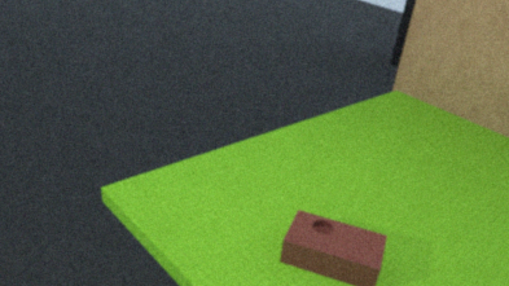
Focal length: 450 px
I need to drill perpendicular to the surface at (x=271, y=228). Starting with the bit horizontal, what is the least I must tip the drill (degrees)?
90
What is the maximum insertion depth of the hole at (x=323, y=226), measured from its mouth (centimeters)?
1.1
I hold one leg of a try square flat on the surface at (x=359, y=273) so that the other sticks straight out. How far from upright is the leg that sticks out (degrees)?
90
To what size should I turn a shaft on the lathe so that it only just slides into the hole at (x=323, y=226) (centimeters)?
2.9
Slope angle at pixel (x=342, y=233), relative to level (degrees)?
0
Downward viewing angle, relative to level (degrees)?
29
